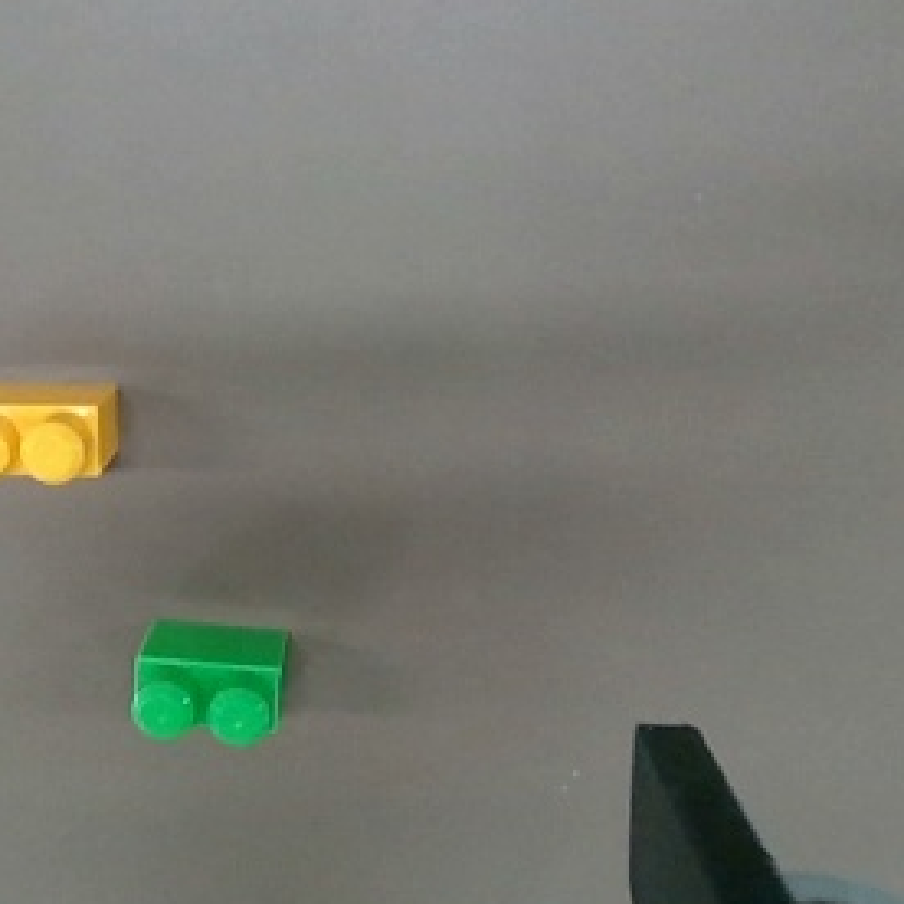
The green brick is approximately 6.4 centimeters in width.
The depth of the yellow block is 51.4 centimeters.
